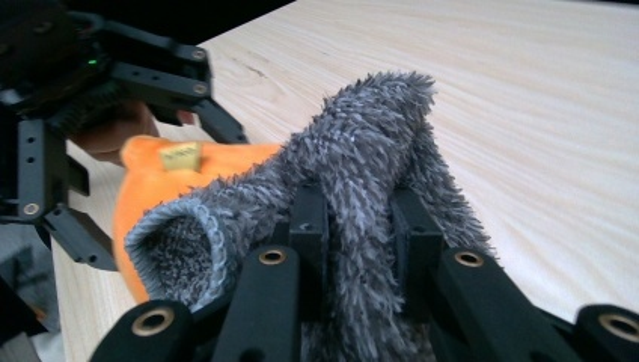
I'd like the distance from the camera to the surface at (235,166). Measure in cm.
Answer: Its depth is about 12.3 centimetres.
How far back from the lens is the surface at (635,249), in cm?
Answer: Around 17.8 centimetres.
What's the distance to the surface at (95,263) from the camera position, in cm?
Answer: It's about 14.3 centimetres away.
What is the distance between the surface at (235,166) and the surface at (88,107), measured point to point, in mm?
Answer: That's roughly 109 millimetres.
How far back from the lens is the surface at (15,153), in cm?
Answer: The surface at (15,153) sits about 15.0 centimetres away.
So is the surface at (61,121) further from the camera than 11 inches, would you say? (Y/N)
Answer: N
